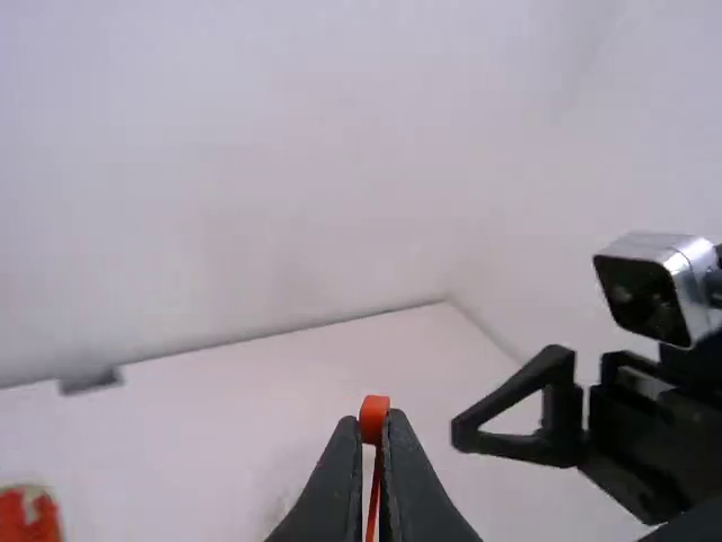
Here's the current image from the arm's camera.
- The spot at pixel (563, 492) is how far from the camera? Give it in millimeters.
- roughly 710 millimeters
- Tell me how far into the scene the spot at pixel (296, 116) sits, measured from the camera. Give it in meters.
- roughly 0.532 meters
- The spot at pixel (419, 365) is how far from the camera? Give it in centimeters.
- roughly 83.5 centimeters
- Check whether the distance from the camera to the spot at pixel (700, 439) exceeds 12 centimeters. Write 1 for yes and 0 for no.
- 1
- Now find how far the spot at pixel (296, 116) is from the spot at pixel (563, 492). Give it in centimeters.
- roughly 70.2 centimeters
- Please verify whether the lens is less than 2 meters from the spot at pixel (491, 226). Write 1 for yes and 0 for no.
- 1
